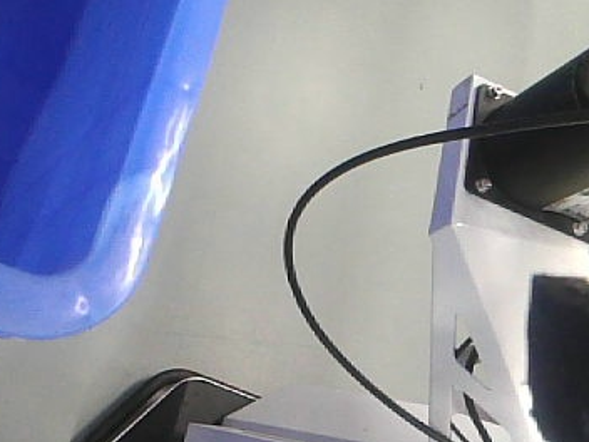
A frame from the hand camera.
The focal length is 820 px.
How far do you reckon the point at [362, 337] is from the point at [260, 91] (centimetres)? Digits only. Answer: 41.8
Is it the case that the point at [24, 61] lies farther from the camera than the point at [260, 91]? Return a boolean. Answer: False
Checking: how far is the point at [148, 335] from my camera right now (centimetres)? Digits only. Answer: 112.6
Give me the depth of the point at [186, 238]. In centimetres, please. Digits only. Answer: 119.7
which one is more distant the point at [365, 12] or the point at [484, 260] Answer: point at [365, 12]
